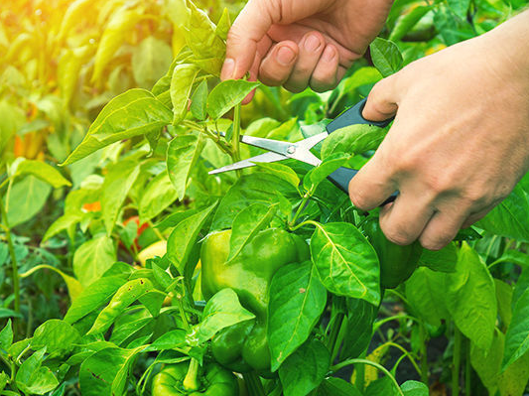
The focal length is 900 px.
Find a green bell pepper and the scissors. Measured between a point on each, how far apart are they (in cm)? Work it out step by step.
Green bell pepper: pixel (248, 290), depth ≈ 54.1 cm
Scissors: pixel (306, 148), depth ≈ 60.4 cm
Gap across the image ≈ 9.6 cm
Depth gap = 60.4 − 54.1 = 6.3 cm
Distance = √(gap across the image² + depth gap²) = √(9.6² + 6.3²) = 11.5 cm
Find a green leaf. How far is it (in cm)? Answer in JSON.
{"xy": [293, 311], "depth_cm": 51.3}
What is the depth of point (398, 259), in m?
0.562
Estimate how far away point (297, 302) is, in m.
0.515
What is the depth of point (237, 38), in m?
0.598
